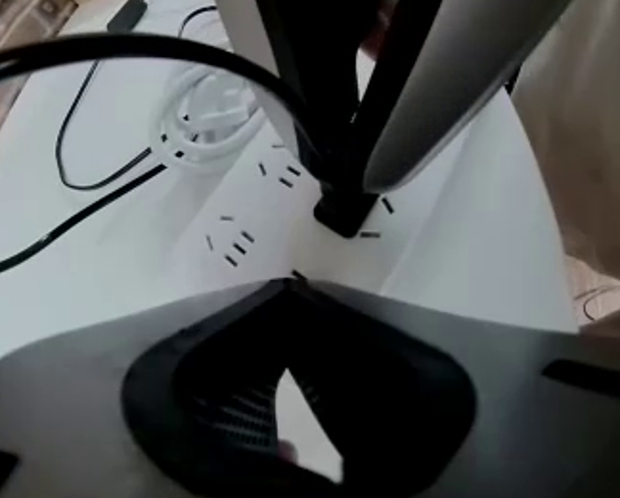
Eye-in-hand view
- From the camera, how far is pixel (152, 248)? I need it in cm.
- 17 centimeters
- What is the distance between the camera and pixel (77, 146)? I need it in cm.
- 21 centimeters
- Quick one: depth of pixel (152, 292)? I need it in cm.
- 16 centimeters
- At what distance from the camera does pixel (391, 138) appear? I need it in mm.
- 68 millimeters
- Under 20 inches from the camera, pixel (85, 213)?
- yes
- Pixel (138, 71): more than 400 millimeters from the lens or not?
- no
